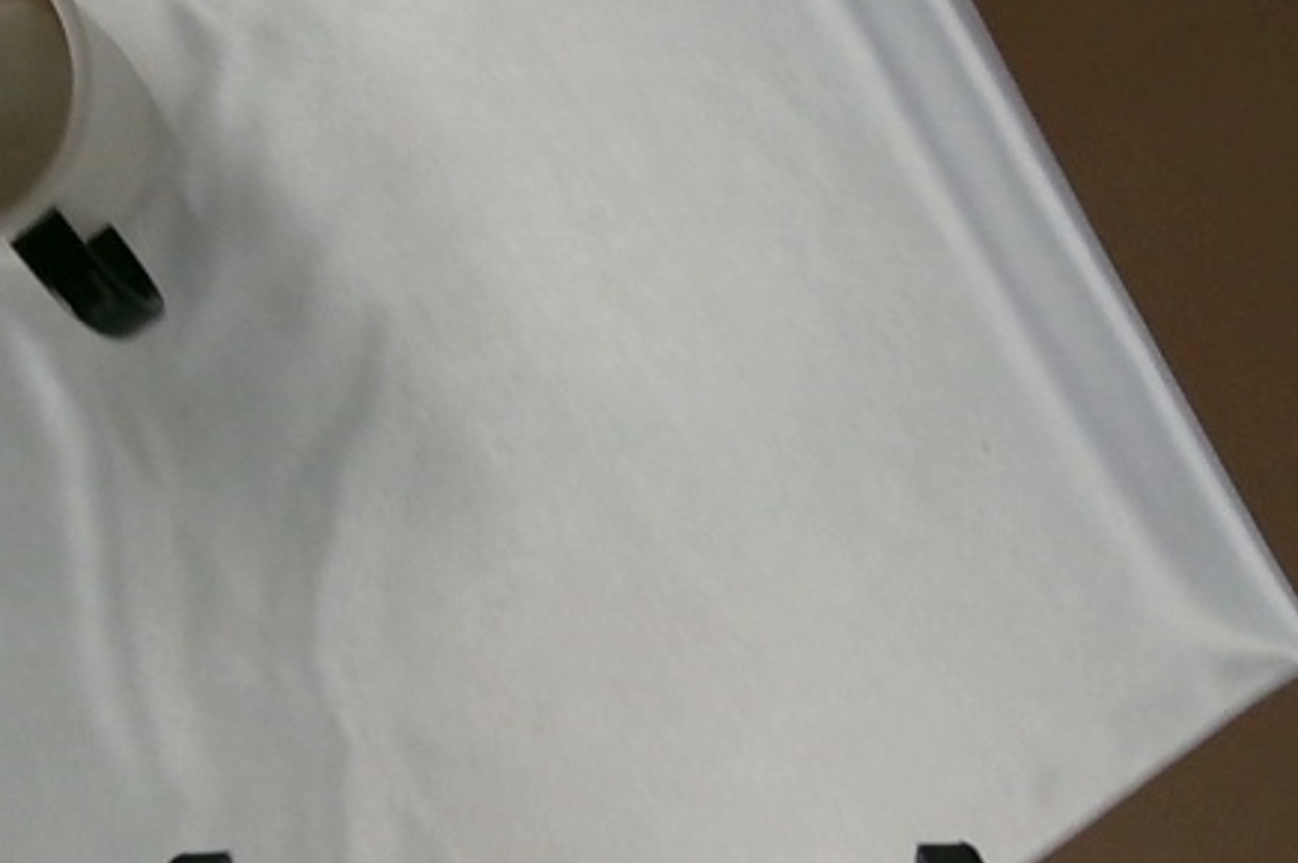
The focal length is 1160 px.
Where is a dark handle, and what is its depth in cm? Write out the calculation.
Position in the image: (96, 275)
Edge pixels: (45, 215), (136, 329)
Apparent span = √((136 − 45)² + (329 − 215)²) = 146 px
Physical span ≈ 3.9 cm
Distance from the camera = focal length × physical span ÷ apparent span = 1160 × 3.9 ÷ 146 = 31.0 cm
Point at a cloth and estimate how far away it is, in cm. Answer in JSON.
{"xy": [644, 492], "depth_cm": 42.0}
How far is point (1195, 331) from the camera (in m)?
0.46
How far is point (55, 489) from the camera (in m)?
0.38
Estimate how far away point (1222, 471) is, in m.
0.46
